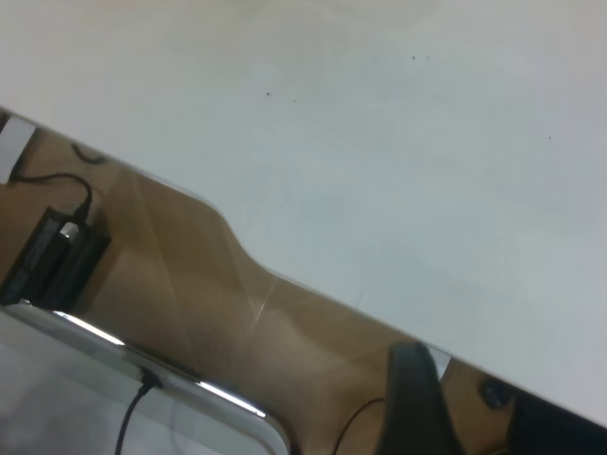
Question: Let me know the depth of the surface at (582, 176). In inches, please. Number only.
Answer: 16

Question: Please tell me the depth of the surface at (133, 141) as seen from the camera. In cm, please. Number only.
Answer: 41

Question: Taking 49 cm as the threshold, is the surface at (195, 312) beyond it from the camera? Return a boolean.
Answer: true

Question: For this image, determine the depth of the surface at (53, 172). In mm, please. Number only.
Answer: 1271

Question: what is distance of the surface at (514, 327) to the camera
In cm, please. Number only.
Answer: 38

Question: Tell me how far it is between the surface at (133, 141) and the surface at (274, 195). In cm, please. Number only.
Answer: 10

